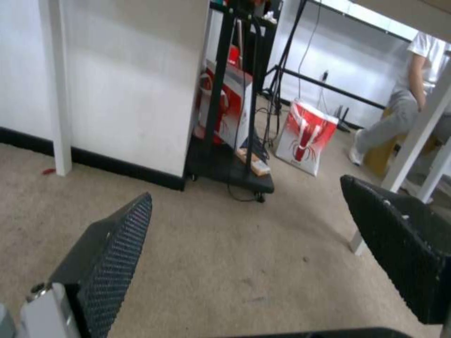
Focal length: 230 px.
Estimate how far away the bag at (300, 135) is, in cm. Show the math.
Physical size ≈ 26.5 cm
Endpoints: (283, 128), (324, 145)
Apparent size = √((324 - 283)² + (145 - 128)²) = 44 px
Distance = focal length · physical size / apparent size = 230 · 26.5 / 44 = 138.5 cm
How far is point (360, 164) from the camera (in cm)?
198.7
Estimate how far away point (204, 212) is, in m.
0.91
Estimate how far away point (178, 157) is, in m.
0.92
